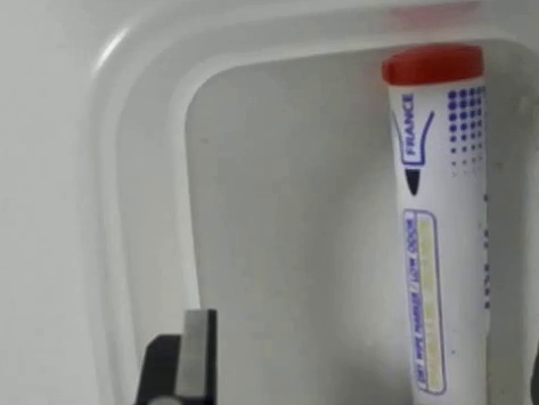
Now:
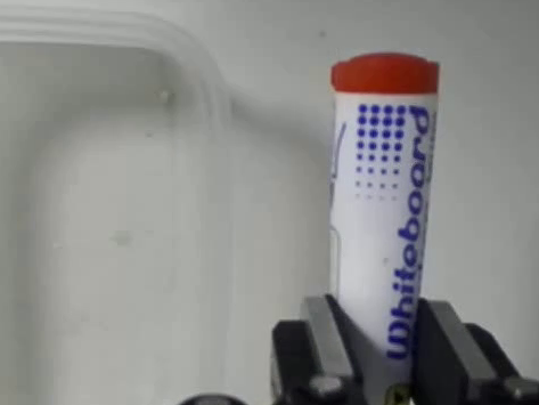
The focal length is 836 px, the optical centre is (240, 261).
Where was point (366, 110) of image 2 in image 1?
moved
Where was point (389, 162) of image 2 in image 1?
moved
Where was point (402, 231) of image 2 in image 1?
moved
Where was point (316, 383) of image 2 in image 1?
on the gripper
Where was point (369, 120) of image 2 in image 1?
moved
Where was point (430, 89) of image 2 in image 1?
moved
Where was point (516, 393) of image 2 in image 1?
on the gripper
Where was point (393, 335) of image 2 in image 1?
moved
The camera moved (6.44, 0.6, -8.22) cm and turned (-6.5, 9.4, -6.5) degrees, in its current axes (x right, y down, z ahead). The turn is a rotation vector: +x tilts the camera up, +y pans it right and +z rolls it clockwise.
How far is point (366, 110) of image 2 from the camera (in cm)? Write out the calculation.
Match in image 1: it moved, so can't triangulate
Depth ≈ 15.5 cm
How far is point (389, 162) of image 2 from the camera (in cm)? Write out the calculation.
Match in image 1: it moved, so can't triangulate
Depth ≈ 15.6 cm
